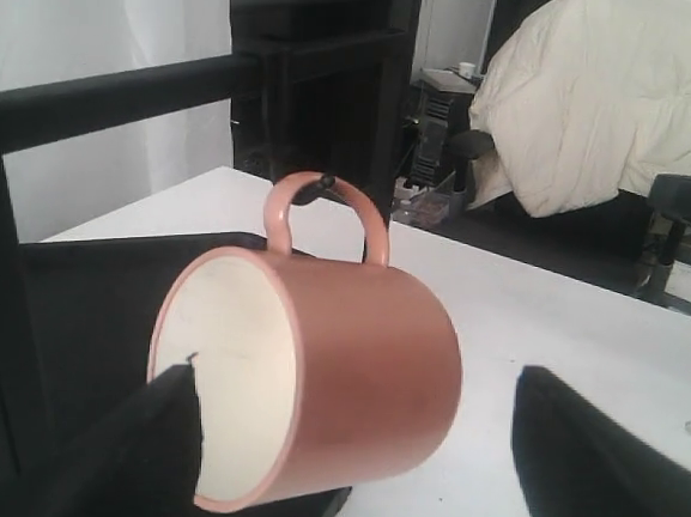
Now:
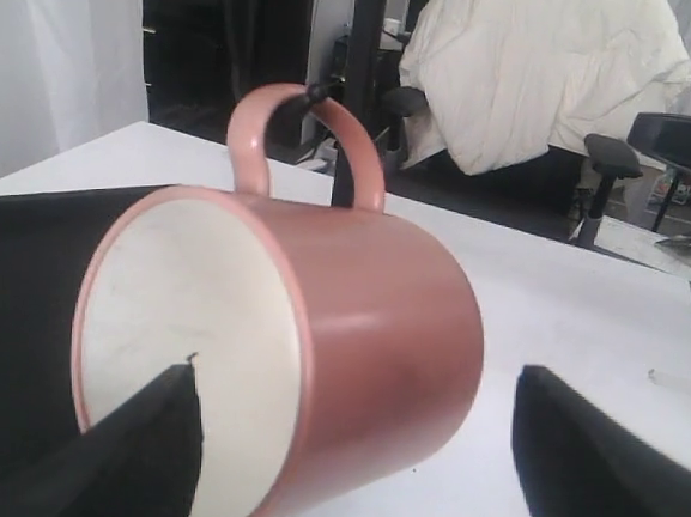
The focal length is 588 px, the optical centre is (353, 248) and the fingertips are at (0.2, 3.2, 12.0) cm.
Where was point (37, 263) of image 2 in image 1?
[127, 296]
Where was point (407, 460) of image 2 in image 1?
[394, 468]
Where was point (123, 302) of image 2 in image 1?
[186, 329]
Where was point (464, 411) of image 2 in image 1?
[443, 432]
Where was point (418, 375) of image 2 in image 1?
[396, 396]
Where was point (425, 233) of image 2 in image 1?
[419, 284]
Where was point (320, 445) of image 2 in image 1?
[311, 442]
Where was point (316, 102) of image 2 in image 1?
[328, 186]
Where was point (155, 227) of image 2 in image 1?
[210, 275]
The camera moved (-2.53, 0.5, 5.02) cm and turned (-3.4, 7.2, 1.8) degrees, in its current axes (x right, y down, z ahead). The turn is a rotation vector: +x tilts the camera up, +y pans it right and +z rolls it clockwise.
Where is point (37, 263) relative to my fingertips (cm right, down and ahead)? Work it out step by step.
Same point in image 1: (127, 296)
Lens distortion: small
With the camera's turn undone = (127, 296) rotated by (3.4, -7.2, -1.8) degrees = (40, 271)
Parallax in y = 271 - 263 = 8 px, too small to triangulate
Depth by eye ≈ 30.0 cm
Right of the camera ≈ -15.9 cm
Down from the camera ≈ 0.8 cm
Offset = (right, down, depth) - fingertips = (-15.9, 0.8, 30.0) - (0.2, 3.2, 12.0) = (-16.1, -2.4, 18.0) cm
Would the fingertips close on that exact spot? no
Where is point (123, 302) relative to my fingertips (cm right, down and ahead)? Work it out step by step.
Same point in image 1: (186, 329)
Lens distortion: small
With the camera's turn undone = (186, 329) rotated by (3.4, -7.2, -1.8) degrees = (106, 303)
Parallax in x = 106 - 123 = -17 px
Pixels from centre = 106 - 353 = -247 px
Depth = (focal length × move right - pixels from centre × move ahead) / parallax = (588 × (-2.53) - (-247) × 5.02) / (-17) = (-1487.64 - (-1239.94)) / (-17) = -247.7 / (-17) = 14.6 cm
Right of the camera = (x - centre x) × depth / focal length = (123 - 353) × 14.6 / 588 = -5.7 cm
Down from the camera = (y - centre y) × depth / focal length = (302 - 248) × 14.6 / 588 = 1.3 cm
Offset = (right, down, depth) - fingertips = (-5.7, 1.3, 14.6) - (0.2, 3.2, 12.0) = (-5.9, -1.9, 2.6) cm
Would the fingertips close on that exact spot? no
